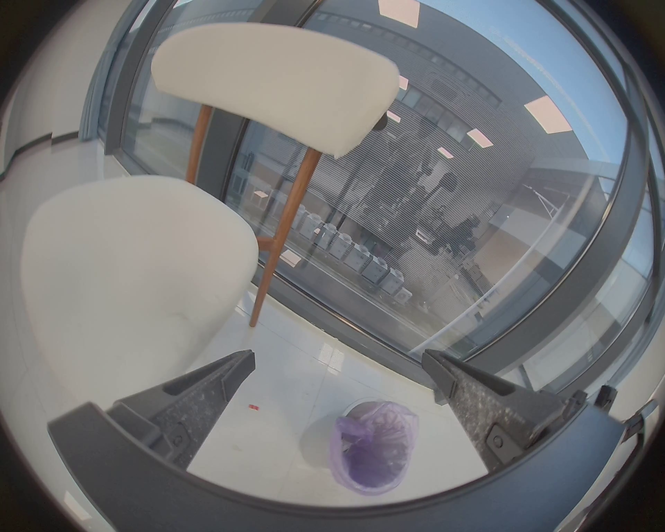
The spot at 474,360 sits 0.697 m from the camera.
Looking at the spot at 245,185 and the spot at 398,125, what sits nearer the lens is the spot at 398,125.
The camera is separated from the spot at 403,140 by 0.477 m.
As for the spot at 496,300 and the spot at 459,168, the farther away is the spot at 496,300.
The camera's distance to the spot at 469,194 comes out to 0.498 m.
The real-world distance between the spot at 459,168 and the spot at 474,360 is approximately 0.878 m.
